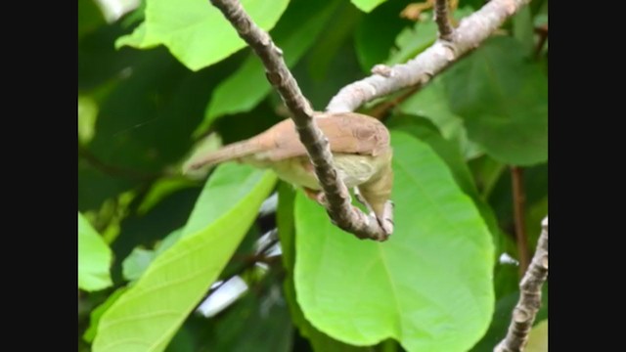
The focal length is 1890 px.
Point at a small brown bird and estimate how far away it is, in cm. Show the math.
Position in the image: (346, 150)
Opposite edges: (192, 161), (391, 169)
Size in pixels = √((391 - 192)² + (169 - 161)²) = 199 px
True size ≈ 12.0 cm
Distance = focal length × true size / size in pixels = 1890 × 12.0 / 199 = 114.0 cm
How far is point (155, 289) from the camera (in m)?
1.371
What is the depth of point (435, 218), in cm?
140.4
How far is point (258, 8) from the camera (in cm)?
133.5
